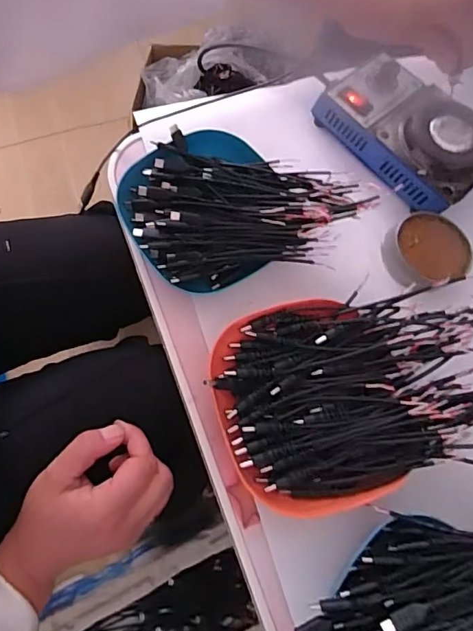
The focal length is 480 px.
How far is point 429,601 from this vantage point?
371 millimetres

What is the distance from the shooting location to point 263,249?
0.403 meters

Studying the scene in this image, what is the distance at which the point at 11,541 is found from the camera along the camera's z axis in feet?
1.236

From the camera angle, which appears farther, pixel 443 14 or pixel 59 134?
pixel 59 134

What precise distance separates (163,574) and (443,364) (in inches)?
18.79

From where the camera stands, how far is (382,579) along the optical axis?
1.231ft

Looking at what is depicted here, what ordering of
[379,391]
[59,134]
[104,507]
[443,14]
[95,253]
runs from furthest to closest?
[59,134] > [95,253] > [379,391] > [104,507] > [443,14]

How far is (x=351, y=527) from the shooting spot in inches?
15.28

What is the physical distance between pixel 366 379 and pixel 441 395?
50mm

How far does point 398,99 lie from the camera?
458mm

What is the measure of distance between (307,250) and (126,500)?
0.751 feet

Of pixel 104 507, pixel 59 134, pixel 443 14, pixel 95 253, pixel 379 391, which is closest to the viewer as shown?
pixel 443 14

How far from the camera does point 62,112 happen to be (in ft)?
3.133

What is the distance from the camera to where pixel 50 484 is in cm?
37.1

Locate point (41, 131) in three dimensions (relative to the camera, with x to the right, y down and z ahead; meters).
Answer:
(-0.431, -0.406, 0.943)

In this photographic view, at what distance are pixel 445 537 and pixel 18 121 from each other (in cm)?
96.7

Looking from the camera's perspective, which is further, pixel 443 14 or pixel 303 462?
pixel 303 462

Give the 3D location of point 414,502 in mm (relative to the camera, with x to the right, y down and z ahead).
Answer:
(110, 114, 392)

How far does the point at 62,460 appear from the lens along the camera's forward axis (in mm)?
377

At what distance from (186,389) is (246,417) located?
0.051 metres

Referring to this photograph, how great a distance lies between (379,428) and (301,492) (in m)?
0.071

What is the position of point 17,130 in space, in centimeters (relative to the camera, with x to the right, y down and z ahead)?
(-47.6, -40.0, 91.7)

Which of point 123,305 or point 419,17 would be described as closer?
point 419,17
